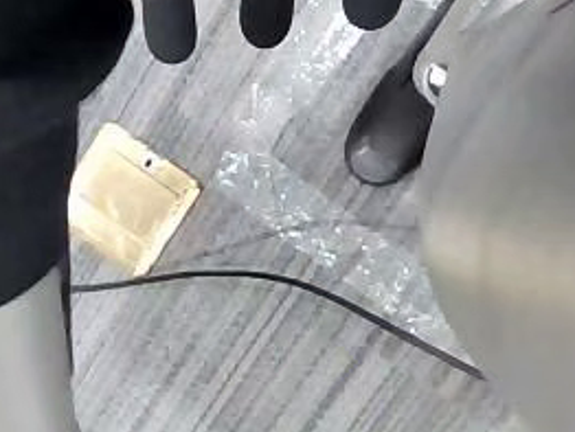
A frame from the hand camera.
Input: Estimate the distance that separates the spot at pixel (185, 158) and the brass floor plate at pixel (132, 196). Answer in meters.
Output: ~0.068 m
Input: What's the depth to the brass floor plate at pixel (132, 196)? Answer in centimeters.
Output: ~68.3 cm
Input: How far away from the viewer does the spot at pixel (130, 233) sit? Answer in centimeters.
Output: ~69.0 cm
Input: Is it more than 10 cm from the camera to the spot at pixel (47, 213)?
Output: Nope
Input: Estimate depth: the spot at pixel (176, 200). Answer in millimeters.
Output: ~675 mm
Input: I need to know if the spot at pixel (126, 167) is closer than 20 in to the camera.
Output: Nope
